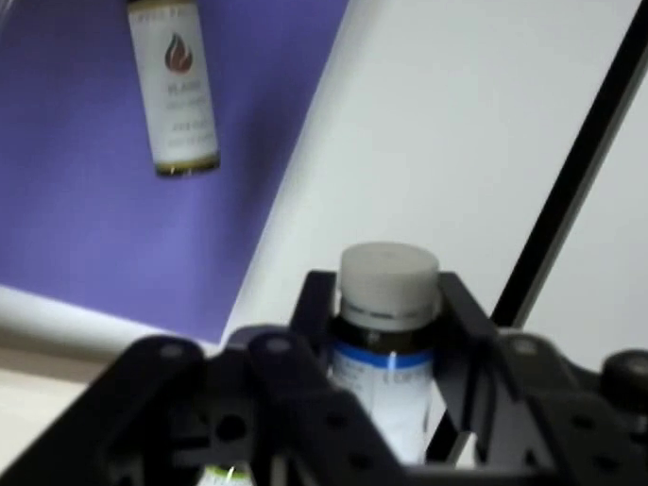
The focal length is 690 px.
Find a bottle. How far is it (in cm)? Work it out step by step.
Position in the image: (161, 1)
Edge pixels: (136, 60), (203, 49)
Apparent size = √((203 - 136)² + (60 - 49)²) = 68 px
Real size ≈ 2.2 cm
Depth = focal length · real size / apparent size = 690 · 2.2 / 68 = 22.3 cm
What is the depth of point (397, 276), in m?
0.15
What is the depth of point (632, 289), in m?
0.33
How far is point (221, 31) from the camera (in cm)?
24.9
